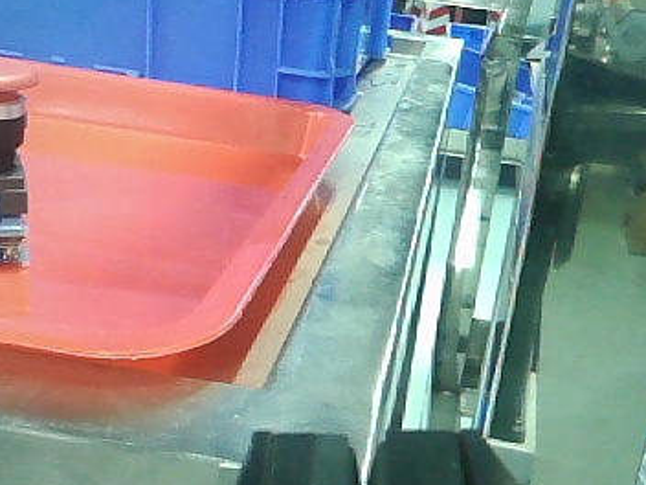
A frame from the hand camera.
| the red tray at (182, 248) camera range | 0.403 m |
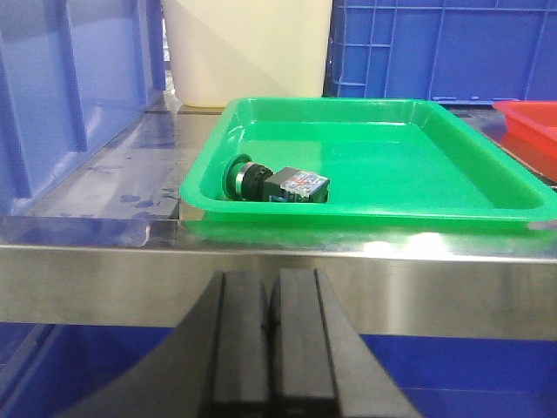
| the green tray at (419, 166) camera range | 0.419 m |
